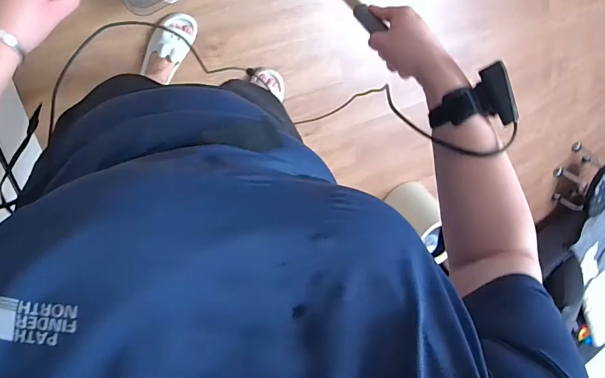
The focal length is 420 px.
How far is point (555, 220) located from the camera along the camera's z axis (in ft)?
7.686

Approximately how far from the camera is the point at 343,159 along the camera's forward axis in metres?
1.693

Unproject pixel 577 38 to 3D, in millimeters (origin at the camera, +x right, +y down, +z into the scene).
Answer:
(1612, -730, 1856)

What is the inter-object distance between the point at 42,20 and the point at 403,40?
0.398 meters

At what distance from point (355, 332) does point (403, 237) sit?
7.8cm

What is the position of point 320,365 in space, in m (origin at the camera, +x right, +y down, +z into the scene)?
(0.012, 0.086, 0.190)

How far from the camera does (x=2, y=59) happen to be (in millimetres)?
289

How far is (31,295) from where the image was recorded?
0.154m

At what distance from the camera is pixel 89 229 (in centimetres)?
18.2

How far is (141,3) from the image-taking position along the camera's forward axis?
106.5 centimetres

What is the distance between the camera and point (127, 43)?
3.796 ft

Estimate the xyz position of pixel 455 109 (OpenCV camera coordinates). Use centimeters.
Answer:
(17.0, -7.9, 42.7)

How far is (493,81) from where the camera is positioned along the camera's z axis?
423 mm

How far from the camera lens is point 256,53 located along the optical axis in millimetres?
1317
